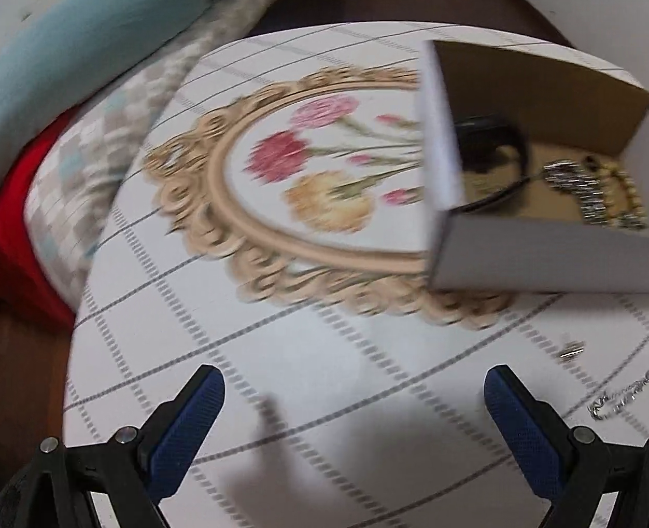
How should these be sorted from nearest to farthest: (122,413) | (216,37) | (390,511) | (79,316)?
(390,511)
(122,413)
(79,316)
(216,37)

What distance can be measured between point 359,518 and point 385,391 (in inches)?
2.61

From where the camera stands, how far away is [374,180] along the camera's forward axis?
0.189 m

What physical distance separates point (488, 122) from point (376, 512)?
215mm

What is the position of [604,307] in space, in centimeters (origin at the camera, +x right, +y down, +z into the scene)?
(15.9, 2.4, 12.9)

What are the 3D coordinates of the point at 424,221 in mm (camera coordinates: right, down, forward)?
(56, -24, 171)

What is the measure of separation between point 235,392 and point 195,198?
13.5 centimetres

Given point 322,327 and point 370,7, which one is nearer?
point 322,327

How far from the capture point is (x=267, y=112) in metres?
0.236

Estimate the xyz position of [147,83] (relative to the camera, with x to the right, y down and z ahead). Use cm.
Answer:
(-22.5, -22.5, 30.7)

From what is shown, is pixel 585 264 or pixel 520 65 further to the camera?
pixel 520 65

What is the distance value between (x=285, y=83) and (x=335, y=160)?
11.5cm

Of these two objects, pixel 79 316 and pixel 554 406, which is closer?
pixel 554 406

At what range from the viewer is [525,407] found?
74 millimetres

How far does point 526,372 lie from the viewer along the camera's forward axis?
12.7cm

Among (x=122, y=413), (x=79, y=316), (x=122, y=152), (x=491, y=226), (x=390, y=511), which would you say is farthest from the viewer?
(x=122, y=152)

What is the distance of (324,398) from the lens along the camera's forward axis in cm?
14.3

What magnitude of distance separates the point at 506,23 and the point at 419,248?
1.685 m

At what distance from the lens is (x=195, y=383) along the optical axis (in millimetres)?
98

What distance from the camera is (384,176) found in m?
0.188

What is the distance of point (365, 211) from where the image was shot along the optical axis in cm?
18.0

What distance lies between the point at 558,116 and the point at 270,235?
0.679ft

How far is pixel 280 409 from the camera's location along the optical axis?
0.144m
